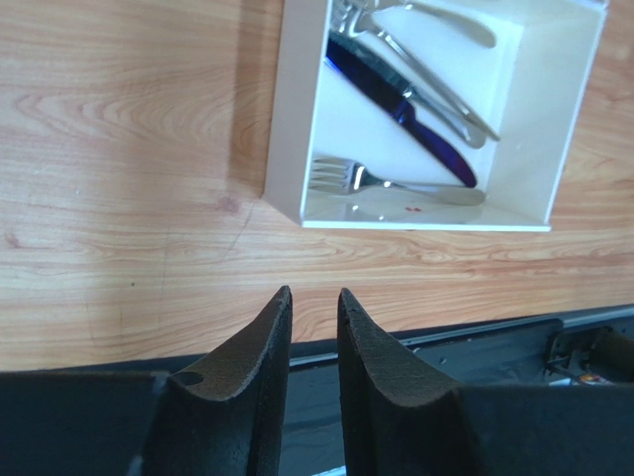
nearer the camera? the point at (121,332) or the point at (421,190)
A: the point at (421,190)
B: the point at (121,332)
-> B: the point at (121,332)
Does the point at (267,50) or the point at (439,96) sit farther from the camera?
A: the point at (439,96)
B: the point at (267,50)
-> A: the point at (439,96)
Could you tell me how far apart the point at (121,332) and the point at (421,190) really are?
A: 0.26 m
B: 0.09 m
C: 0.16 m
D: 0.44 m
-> A: 0.26 m
